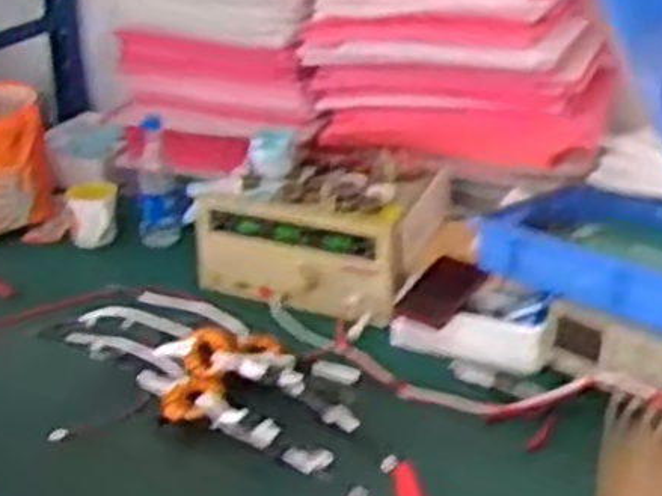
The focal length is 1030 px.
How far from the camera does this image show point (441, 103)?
5.525 ft

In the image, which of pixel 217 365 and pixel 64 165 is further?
pixel 64 165

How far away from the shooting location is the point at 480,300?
1496mm

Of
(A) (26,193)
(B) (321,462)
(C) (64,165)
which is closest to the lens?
(B) (321,462)

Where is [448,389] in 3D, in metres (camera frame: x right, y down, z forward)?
(0.158, 0.193, 1.430)

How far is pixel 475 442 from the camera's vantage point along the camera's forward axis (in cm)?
131.4

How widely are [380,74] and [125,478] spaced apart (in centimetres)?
76.0

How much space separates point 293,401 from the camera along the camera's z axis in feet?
4.223

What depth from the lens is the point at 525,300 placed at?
1.483m

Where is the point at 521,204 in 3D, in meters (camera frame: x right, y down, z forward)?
(0.269, -0.063, 1.513)

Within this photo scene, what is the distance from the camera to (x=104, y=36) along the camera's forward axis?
2208mm

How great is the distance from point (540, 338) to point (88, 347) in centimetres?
62.4

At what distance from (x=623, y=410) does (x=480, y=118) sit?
22.89 inches

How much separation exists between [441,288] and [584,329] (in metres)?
0.205

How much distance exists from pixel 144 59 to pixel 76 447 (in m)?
0.857

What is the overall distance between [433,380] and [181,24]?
3.437ft

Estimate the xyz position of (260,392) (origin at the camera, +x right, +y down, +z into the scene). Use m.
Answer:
(-0.090, 0.183, 1.305)

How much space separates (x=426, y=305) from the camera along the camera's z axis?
148.6 cm

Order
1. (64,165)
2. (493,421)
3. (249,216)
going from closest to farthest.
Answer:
(493,421)
(249,216)
(64,165)

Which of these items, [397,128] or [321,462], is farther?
[397,128]

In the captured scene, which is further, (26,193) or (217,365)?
(26,193)

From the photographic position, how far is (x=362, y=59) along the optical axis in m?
1.635

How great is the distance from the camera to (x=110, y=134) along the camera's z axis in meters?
1.986
